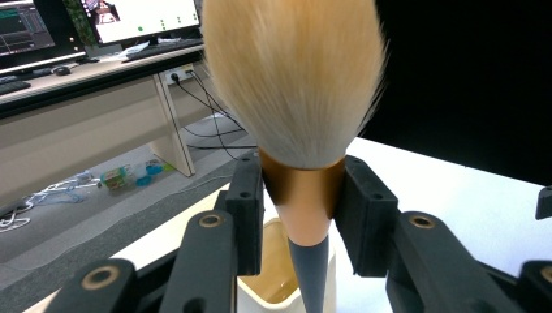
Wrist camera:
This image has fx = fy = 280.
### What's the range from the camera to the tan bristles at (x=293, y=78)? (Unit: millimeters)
about 65 mm

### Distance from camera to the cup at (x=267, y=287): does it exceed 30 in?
no

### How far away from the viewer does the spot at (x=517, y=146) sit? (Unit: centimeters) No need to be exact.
about 57 cm

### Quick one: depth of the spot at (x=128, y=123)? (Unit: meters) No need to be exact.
about 1.48 m

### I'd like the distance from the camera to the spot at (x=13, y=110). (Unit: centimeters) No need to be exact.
about 77 cm

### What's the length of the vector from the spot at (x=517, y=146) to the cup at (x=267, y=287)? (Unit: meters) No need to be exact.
about 0.59 m

